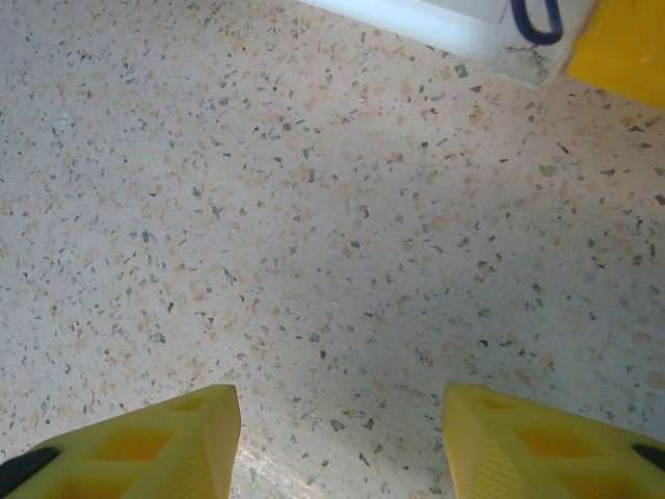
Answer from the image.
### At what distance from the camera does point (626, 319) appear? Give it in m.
Point (626, 319) has a depth from the camera of 0.10 m.

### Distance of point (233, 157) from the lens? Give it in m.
The distance between the lens and point (233, 157) is 0.14 m.

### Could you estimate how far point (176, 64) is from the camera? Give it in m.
Point (176, 64) sits 0.16 m from the camera.

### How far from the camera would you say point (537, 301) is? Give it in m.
Point (537, 301) is at a depth of 0.11 m.

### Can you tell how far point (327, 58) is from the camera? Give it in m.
The z-distance from the camera to point (327, 58) is 0.14 m.

